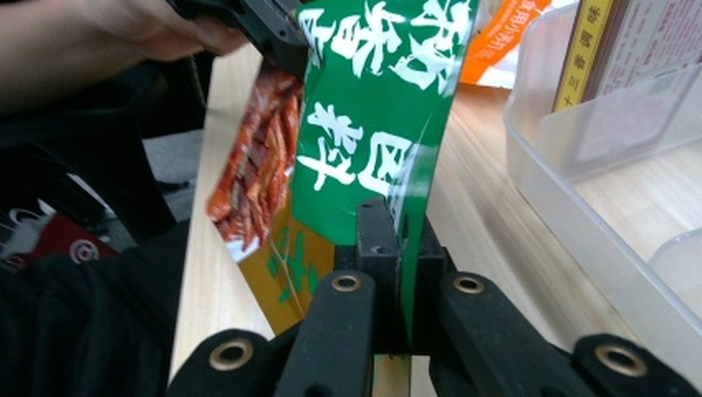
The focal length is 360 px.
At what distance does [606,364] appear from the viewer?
0.169 ft

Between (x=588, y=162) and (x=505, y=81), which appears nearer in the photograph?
(x=588, y=162)

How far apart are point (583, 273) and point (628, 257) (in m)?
0.05

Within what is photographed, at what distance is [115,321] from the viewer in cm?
28.3

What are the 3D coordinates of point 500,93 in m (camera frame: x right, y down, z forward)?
(0.123, -0.086, 0.294)

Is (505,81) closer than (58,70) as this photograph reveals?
Yes

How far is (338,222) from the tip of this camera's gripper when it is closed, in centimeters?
2.9

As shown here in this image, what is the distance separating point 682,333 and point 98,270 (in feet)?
1.35

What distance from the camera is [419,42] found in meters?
0.11

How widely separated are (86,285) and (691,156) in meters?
0.46

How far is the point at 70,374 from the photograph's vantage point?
24.6 centimetres

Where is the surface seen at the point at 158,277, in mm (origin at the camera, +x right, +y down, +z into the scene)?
(-178, 73, 330)

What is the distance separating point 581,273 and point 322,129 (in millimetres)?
154

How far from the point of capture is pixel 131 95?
33.8cm

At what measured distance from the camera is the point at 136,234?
0.48 m

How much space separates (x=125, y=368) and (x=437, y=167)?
0.887 ft

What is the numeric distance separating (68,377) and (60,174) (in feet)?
3.88

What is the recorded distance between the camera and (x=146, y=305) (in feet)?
1.02

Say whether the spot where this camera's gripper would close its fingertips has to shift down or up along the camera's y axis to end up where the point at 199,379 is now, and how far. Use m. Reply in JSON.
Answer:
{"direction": "down", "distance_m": 0.019}

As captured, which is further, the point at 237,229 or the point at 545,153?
the point at 237,229

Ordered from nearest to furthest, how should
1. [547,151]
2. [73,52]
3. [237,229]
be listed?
[547,151] < [237,229] < [73,52]

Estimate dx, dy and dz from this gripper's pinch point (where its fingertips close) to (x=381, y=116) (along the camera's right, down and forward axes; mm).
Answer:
(2, -34, 10)

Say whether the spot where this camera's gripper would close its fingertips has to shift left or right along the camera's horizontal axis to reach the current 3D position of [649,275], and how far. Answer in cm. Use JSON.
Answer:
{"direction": "right", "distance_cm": 10.0}

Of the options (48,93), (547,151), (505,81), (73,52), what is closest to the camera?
(547,151)

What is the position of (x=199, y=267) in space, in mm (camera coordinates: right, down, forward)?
(-103, 47, 246)

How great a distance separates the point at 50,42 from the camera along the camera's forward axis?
27.5cm

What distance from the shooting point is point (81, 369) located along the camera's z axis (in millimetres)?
248
